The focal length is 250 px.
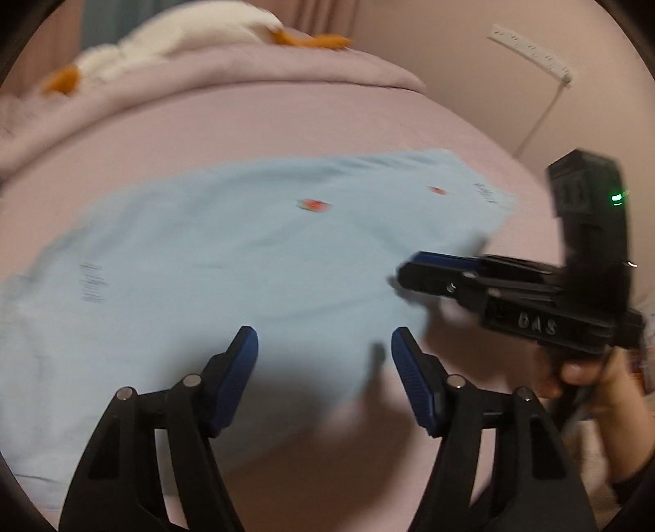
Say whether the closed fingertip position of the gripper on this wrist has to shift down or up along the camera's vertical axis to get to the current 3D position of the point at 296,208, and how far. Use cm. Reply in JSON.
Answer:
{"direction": "up", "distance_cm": 8.0}

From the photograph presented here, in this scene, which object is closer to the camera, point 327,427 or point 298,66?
point 327,427

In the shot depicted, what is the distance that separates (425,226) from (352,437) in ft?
0.567

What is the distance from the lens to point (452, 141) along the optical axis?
358 mm

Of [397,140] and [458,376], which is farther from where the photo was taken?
[397,140]

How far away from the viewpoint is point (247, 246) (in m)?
0.153

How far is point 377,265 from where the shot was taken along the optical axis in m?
0.172

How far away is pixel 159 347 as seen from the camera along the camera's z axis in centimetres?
10.7

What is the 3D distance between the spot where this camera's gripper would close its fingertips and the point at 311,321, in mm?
13

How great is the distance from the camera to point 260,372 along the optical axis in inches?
4.58

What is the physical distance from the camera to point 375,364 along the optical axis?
0.434ft

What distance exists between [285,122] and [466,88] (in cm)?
95.4

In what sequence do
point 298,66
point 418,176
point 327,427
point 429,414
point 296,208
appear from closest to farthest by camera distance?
1. point 429,414
2. point 327,427
3. point 296,208
4. point 418,176
5. point 298,66

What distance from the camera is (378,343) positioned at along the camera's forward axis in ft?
0.459

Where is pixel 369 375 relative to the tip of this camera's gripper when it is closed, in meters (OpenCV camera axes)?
(0.023, 0.023, -0.002)

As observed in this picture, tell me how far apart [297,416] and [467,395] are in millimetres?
82

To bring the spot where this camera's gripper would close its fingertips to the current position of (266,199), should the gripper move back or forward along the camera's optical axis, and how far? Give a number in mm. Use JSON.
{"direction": "forward", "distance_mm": 47}

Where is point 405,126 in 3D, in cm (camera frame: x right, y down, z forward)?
(12.3, -22.7, 33.6)

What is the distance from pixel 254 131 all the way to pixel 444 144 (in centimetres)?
28.5

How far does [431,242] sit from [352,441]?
0.522 ft

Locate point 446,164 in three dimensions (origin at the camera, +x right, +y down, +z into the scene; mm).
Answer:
(158, -140, 286)

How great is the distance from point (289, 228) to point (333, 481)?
0.157 meters

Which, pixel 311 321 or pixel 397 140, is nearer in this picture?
pixel 311 321

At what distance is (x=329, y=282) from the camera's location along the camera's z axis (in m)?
0.155

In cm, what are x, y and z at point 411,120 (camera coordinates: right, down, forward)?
(14.6, -25.9, 36.4)

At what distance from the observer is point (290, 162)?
206 millimetres

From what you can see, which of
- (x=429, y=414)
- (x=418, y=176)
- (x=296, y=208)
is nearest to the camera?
(x=429, y=414)
